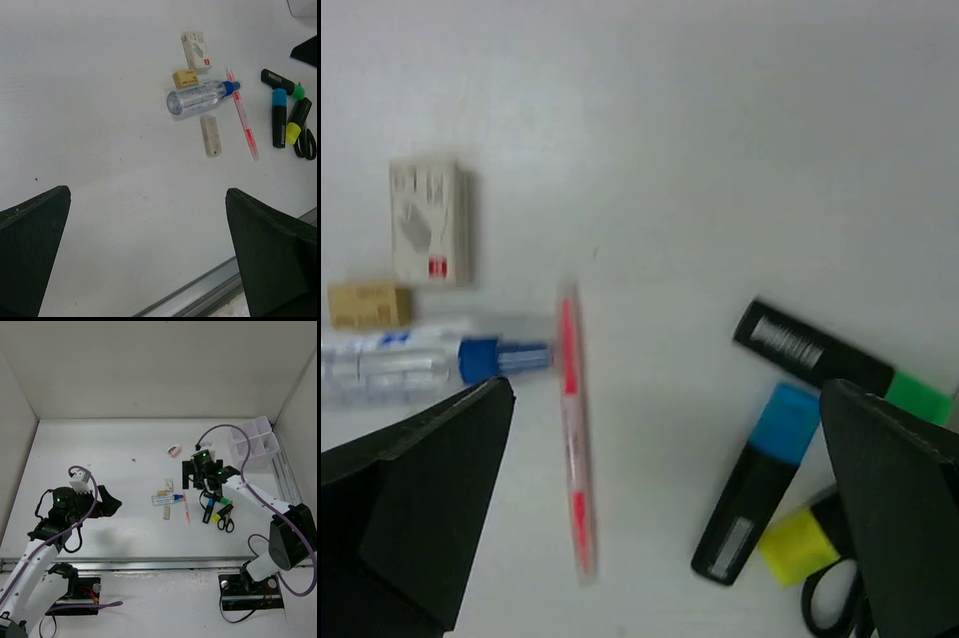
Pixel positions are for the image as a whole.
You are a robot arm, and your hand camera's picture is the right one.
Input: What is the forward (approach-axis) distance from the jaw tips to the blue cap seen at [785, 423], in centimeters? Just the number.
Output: 4.0
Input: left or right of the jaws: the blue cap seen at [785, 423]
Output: right
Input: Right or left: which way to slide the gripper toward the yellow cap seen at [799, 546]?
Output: right
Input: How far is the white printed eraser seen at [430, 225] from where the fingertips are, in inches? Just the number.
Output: 5.8
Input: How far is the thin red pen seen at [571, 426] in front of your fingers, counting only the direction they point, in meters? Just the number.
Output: 0.046
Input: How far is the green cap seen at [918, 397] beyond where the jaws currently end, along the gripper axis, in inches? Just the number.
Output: 1.9
